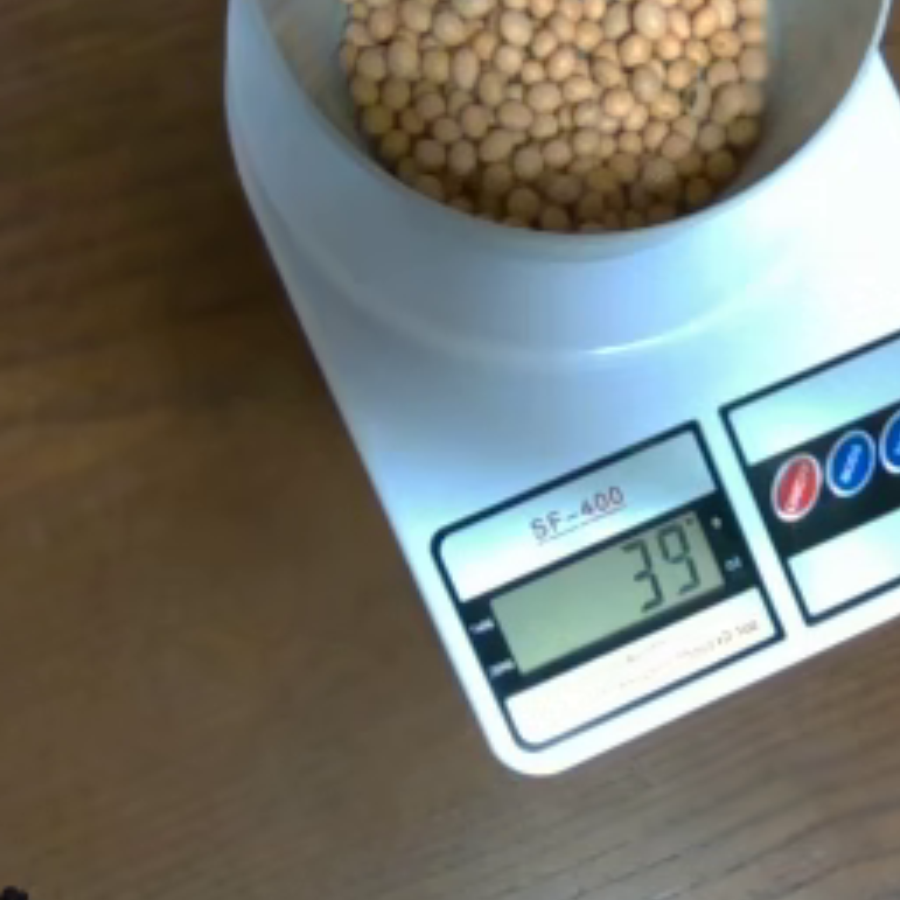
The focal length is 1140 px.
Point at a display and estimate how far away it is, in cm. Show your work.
Pixel: (642, 576)
Endpoints: (504, 638), (709, 548)
Size in the image = √((709 − 504)² + (638 − 548)²) = 224 px
True size ≈ 5.2 cm
Distance = focal length × true size / size in the image = 1140 × 5.2 / 224 = 26.5 cm
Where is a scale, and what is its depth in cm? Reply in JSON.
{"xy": [698, 435], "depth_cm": 26.3}
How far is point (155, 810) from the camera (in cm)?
26.8
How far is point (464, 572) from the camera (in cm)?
25.7
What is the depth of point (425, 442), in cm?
25.5
